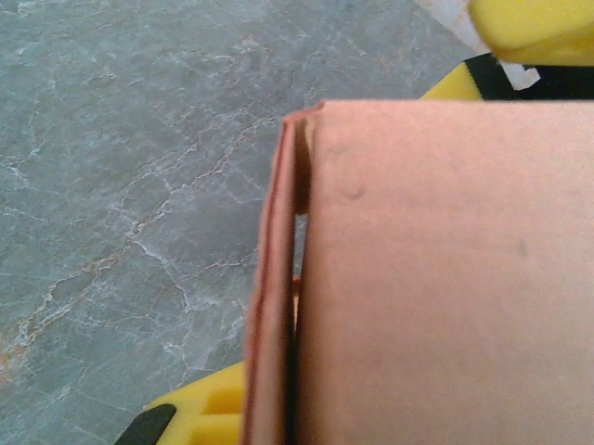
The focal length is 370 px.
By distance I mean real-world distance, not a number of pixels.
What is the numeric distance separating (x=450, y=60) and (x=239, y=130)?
12.90 inches

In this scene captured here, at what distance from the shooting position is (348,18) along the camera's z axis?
1.258 ft

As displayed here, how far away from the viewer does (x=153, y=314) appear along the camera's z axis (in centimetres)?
14.6

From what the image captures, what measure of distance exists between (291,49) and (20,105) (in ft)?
0.664

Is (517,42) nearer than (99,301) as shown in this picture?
Yes

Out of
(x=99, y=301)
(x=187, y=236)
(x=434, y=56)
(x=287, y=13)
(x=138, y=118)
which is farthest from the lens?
(x=434, y=56)

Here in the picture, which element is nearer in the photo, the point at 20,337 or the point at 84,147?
the point at 20,337

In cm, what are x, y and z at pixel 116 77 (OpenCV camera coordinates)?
(-10.2, -8.5, 21.1)

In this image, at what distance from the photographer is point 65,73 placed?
198 mm

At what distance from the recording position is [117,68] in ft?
0.707

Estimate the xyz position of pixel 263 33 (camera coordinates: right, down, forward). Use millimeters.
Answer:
(-24, -157, 300)

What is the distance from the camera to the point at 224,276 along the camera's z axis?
0.548 feet

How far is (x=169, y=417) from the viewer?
0.060 metres

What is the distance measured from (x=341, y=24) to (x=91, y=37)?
243mm

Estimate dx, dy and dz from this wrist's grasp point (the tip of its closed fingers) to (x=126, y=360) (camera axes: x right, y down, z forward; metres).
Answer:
(-0.062, 0.016, 0.040)

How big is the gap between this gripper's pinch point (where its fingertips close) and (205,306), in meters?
0.073

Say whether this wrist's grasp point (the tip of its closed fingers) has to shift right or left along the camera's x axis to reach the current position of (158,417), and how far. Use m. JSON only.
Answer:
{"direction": "left", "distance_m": 0.024}

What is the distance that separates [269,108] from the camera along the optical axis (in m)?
0.248

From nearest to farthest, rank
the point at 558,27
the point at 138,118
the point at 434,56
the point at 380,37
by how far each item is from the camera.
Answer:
the point at 558,27 → the point at 138,118 → the point at 380,37 → the point at 434,56

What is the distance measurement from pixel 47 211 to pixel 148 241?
0.042m

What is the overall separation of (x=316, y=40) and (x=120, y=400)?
1.036ft

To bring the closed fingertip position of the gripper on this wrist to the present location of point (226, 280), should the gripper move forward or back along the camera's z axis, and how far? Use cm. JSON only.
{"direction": "forward", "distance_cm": 7.3}

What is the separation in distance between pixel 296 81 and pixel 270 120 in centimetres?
5.8

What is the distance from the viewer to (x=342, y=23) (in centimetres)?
37.1

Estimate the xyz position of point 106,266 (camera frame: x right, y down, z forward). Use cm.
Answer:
(-7.7, 1.8, 15.0)

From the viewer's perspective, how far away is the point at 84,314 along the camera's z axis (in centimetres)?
13.7
